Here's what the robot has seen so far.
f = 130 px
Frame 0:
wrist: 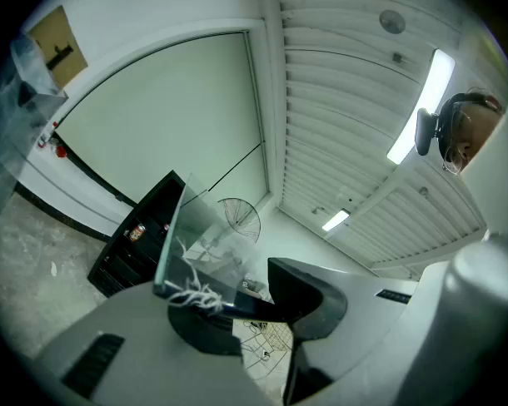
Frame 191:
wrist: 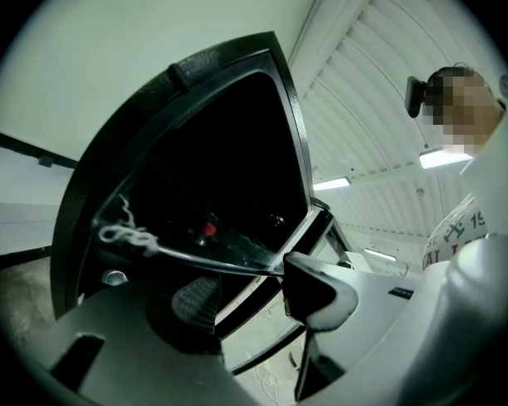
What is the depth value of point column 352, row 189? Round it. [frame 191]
Around 2.4 m
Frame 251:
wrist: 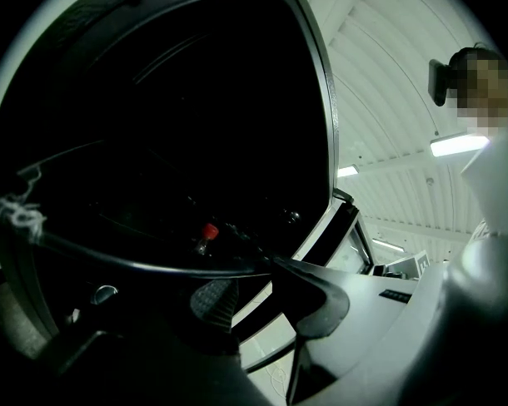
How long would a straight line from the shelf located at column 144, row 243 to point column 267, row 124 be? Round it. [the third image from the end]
Around 2.2 m
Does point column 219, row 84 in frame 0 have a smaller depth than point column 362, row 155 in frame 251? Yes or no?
Yes
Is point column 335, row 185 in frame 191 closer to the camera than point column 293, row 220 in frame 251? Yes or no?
No
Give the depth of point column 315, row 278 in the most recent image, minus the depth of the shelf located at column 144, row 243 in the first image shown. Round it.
-0.6 m
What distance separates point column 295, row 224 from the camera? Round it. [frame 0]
Around 4.0 m
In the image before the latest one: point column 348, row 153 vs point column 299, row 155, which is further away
Point column 348, row 153
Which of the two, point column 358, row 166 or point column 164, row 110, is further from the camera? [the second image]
Point column 358, row 166
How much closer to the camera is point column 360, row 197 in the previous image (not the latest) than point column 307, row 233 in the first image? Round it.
1.5 m
